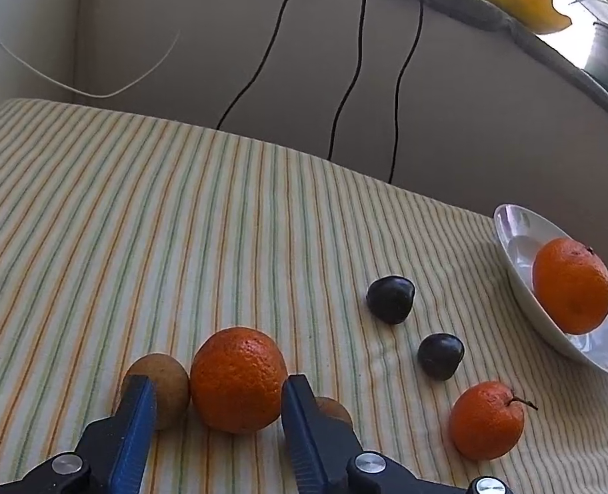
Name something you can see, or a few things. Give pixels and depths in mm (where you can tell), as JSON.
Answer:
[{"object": "brown kiwi", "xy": [159, 381]}, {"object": "stemmed mandarin", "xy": [486, 419], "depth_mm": 156}, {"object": "bumpy tangerine", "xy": [237, 379], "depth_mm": 125}]

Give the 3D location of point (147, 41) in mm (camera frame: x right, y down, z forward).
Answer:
(-157, -229, 383)

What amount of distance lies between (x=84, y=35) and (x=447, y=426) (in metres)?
0.498

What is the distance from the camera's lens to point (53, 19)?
0.308 metres

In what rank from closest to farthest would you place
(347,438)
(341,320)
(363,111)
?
(347,438) < (341,320) < (363,111)

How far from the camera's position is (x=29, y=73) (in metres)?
0.296

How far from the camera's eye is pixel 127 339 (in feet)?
0.494

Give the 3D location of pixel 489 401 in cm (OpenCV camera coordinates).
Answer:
(8.6, 6.5, 16.1)

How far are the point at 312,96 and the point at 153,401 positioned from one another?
393 millimetres

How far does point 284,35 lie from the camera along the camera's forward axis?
386 millimetres

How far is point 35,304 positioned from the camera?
0.473 ft

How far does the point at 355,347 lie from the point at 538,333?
0.559 ft

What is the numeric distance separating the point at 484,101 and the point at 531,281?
0.830 feet

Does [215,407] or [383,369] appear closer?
[215,407]

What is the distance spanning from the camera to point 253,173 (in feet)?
0.900

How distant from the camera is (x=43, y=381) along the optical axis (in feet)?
0.401

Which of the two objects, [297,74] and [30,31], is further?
[297,74]

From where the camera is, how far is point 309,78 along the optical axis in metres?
0.416
